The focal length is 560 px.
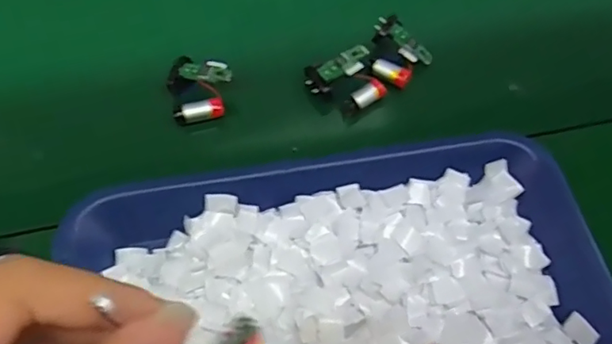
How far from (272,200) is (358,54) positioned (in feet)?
0.485

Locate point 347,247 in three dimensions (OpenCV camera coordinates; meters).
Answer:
(0.029, 0.051, 0.380)

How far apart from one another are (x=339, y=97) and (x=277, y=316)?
0.189m

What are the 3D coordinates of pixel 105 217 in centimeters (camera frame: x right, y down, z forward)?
(-12.7, 2.9, 36.9)

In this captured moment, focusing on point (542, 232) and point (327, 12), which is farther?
point (327, 12)

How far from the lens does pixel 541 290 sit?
36.7 centimetres

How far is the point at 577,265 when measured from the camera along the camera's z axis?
1.181 ft

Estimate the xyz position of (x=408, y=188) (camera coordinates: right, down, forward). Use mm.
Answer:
(74, 11, 400)

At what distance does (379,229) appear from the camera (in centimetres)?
39.0

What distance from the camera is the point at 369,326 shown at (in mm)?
348

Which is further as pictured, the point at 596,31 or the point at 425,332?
the point at 596,31

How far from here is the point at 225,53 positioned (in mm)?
611

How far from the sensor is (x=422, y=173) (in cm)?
40.4

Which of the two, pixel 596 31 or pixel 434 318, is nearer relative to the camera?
pixel 434 318

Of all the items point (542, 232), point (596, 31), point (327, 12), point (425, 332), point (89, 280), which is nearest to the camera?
point (89, 280)

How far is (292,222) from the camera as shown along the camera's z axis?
389 millimetres

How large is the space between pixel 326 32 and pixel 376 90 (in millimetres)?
162

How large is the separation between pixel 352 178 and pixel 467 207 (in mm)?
86

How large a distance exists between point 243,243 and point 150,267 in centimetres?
6.2

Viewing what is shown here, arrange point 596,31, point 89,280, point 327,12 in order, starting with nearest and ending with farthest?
1. point 89,280
2. point 327,12
3. point 596,31

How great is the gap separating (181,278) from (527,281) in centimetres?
22.7

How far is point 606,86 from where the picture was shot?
2.659 feet

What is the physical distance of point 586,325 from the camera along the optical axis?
0.344m
